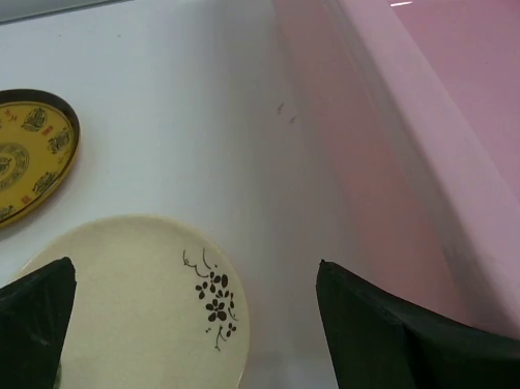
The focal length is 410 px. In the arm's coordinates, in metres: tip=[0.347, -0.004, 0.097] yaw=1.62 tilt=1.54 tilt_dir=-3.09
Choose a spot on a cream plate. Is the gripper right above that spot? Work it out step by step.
Cream plate: at (154, 354)
Spot straight below the gripper: (223, 355)
Offset right in the picture ≈ -0.038 m
Offset up in the picture ≈ 0.003 m
Picture right, in the arm's axes = (cos(yaw), sin(yaw)) = (cos(1.62), sin(1.62)) = (-0.049, 0.999)
Picture up, in the arm's axes = (-sin(yaw), cos(yaw)) = (-0.999, -0.049)
Move = offset right × picture right + offset up × picture up = -0.038 × (-0.049, 0.999) + 0.003 × (-0.999, -0.049) = (-0.001, -0.038) m
New position = tip + move = (0.347, -0.004) + (-0.001, -0.038) = (0.346, -0.042) m
Distance to move = √((-0.001)² + (-0.038)²) = 0.038 m
Lined up (within 0.02 m)? 0.038 ≥ 0.02, so no
